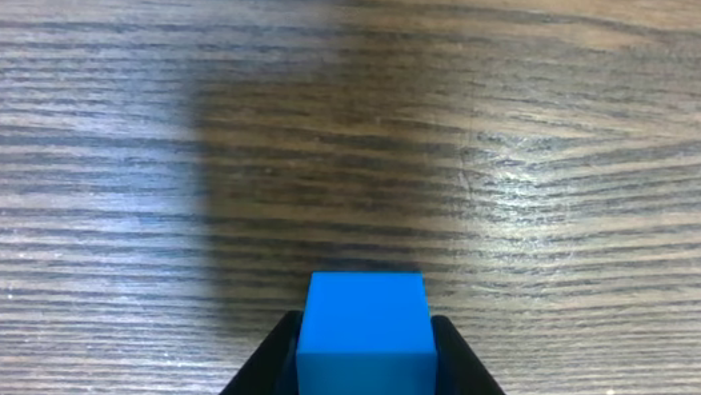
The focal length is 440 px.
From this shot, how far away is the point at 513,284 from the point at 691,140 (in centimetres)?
4.8

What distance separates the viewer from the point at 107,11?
0.268 ft

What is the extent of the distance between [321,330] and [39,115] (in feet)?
0.23

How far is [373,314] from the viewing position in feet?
0.28

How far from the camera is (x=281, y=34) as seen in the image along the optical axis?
0.08 meters

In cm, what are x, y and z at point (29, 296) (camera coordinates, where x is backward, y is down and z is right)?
(-10.5, 2.4, -7.6)

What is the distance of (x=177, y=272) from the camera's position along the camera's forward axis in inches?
4.01

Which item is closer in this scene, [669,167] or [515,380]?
[669,167]

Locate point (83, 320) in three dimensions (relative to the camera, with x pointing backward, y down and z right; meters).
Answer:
(-0.107, 0.030, -0.065)

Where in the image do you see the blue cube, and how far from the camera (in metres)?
[364, 350], 0.076 metres

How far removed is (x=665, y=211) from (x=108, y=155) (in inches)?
4.75

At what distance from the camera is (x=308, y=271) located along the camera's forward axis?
0.10 m

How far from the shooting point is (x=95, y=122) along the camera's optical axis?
89 mm

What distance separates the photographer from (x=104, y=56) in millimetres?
85

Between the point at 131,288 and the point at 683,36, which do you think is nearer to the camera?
the point at 683,36

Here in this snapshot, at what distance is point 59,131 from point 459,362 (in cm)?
8.9

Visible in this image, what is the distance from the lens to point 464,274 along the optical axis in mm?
101

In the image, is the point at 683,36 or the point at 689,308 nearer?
the point at 683,36
